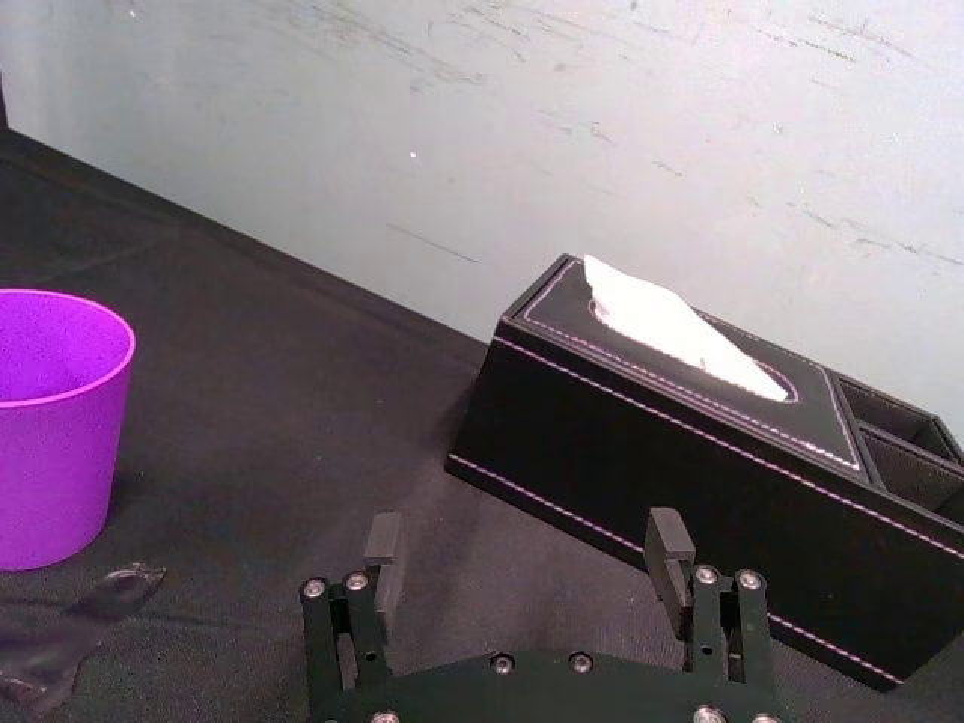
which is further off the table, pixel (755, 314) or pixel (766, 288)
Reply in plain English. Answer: The one that's higher is pixel (766, 288).
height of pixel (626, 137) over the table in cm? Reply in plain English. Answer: Pixel (626, 137) is 14.0 centimetres above the table.
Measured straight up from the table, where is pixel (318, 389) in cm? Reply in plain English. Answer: Pixel (318, 389) is 0.0 centimetres above the table.
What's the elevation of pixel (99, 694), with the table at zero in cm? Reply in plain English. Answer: Pixel (99, 694) is 0.0 centimetres above the table.
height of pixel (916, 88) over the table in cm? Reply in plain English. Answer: Relative to the table, the height of pixel (916, 88) is 25.8 centimetres.
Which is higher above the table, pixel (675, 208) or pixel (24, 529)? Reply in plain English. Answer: Of pixel (675, 208) and pixel (24, 529), pixel (675, 208) is higher.
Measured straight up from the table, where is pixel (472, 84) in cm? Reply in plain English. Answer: Measured up from the table, pixel (472, 84) is at 13.3 centimetres.
